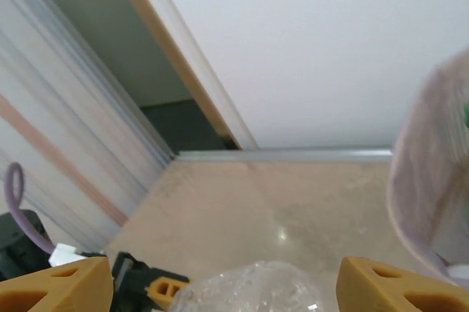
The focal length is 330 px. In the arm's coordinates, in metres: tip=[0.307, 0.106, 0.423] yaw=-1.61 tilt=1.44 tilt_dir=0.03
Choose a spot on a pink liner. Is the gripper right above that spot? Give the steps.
Pink liner: at (425, 198)
Where the gripper would land: below the picture
Gap right in the picture ≈ 0.098 m
Gap up in the picture ≈ 0.145 m
Picture right, in the arm's axes = (cos(yaw), sin(yaw)) = (cos(-1.61), sin(-1.61)) = (-0.039, -0.999)
Picture up, in the arm's axes = (-sin(yaw), cos(yaw)) = (0.999, -0.039)
Move = gap right · picture right + gap up · picture up = 0.098 · (-0.039, -0.999) + 0.145 · (0.999, -0.039) = (0.141, -0.104) m
Goal = tip + move = (0.307, 0.106) + (0.141, -0.104) = (0.448, 0.002) m
Distance to move = √(0.141² + (-0.104)²) = 0.175 m
Lined up (within 0.02 m)? 0.175 ≥ 0.02, so no
